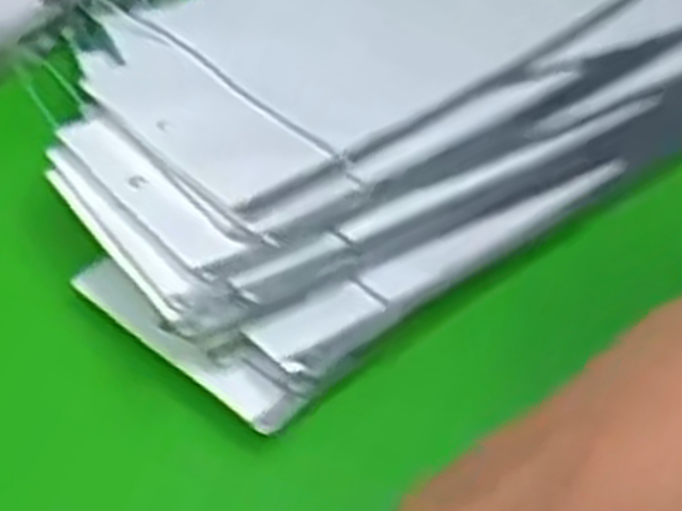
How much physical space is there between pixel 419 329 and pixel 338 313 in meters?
0.035

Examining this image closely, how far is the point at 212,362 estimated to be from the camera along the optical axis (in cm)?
43.0

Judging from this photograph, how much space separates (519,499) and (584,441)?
16 mm

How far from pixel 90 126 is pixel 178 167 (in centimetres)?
3.9

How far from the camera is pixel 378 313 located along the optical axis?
0.437 m

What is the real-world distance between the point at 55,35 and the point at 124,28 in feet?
0.188

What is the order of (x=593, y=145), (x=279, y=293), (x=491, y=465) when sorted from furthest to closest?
(x=593, y=145) → (x=279, y=293) → (x=491, y=465)

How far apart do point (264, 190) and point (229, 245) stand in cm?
2.4

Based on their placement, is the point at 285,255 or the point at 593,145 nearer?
the point at 285,255

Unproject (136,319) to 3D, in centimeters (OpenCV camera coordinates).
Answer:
(-6.9, 2.1, 43.8)

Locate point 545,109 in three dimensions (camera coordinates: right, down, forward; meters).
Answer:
(0.075, -0.054, 0.483)

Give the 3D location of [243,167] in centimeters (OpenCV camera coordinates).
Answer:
(-3.3, -3.0, 44.4)

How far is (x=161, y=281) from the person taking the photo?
423mm

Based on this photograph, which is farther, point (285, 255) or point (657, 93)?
point (657, 93)

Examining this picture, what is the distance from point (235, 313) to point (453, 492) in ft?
0.571

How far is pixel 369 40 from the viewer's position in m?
0.546

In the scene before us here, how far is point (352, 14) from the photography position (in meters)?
0.533

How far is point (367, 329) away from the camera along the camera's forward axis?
0.434 meters

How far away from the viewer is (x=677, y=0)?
51.1 cm

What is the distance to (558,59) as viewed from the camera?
0.497 meters

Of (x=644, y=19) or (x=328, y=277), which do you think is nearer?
(x=328, y=277)

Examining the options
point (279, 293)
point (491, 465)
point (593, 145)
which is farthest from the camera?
point (593, 145)

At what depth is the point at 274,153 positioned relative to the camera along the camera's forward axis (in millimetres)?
454
